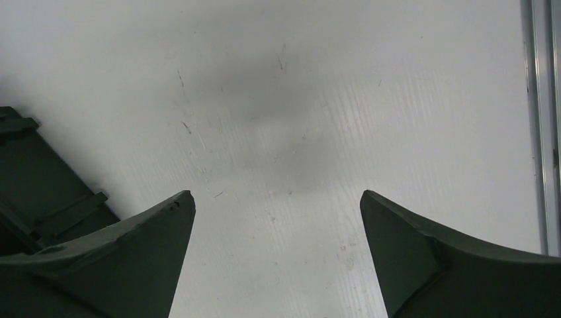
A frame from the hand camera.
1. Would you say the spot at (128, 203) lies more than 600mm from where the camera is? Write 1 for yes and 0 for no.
0
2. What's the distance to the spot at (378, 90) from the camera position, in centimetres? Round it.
24
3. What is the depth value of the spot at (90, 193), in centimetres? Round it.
27
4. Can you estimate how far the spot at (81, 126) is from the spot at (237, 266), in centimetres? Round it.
20
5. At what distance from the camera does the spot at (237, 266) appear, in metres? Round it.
0.29
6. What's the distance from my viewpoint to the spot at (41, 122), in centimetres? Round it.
26
